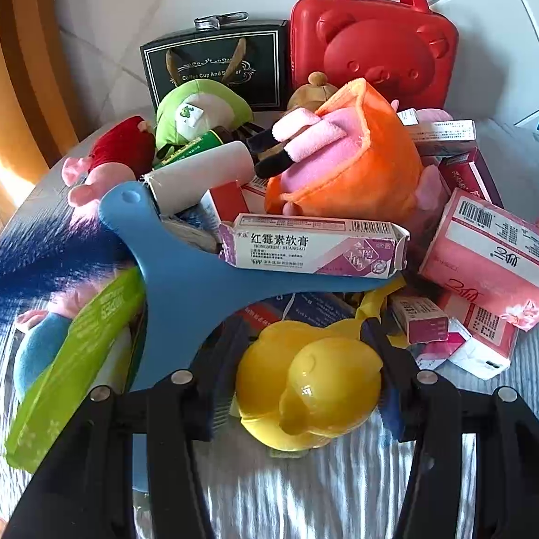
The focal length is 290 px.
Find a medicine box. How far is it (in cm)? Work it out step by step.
Pixel: (312, 245)
Edge pixels: (220, 239), (406, 251)
Size in pixels = sqrt((406 - 220)^2 + (251 - 239)^2) = 186 px
Physical size: about 11.6 cm
Distance from the camera = focal length * physical size / size in pixels = 290 * 11.6 / 186 = 18.1 cm
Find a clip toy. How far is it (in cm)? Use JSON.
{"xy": [310, 384], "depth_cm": 8.0}
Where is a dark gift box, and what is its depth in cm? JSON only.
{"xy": [215, 62], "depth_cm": 40.5}
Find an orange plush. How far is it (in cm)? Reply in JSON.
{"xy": [358, 159], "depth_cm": 16.2}
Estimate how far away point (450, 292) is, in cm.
20.9
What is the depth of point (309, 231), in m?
0.167
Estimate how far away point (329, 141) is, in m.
0.172
